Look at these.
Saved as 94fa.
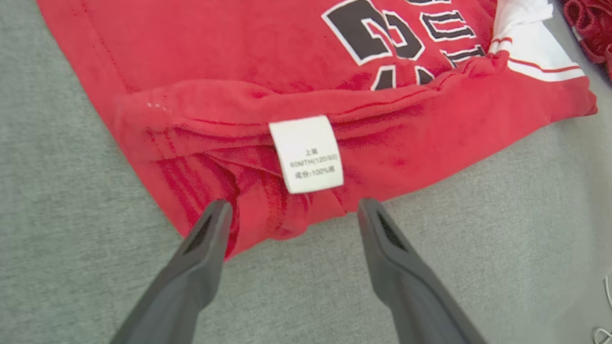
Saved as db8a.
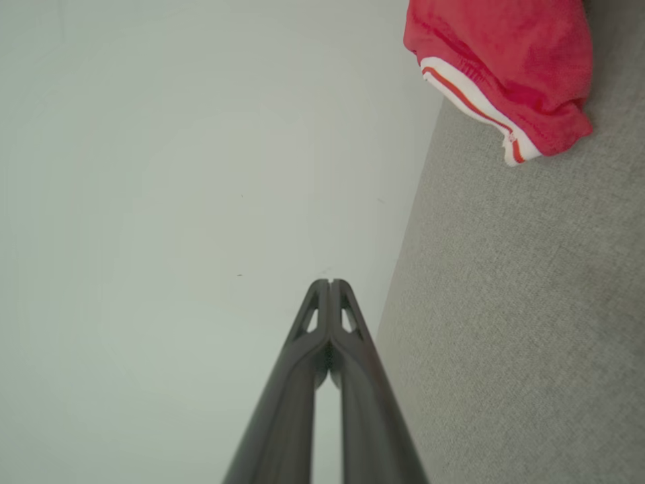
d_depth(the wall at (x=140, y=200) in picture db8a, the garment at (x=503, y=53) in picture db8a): 29.0 cm
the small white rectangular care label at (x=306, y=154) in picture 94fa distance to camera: 12.6 cm
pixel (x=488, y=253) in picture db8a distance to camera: 23.4 cm
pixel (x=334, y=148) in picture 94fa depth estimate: 13.0 cm
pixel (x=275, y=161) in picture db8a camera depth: 44.3 cm
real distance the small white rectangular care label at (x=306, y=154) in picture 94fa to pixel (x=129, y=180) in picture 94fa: 7.3 cm
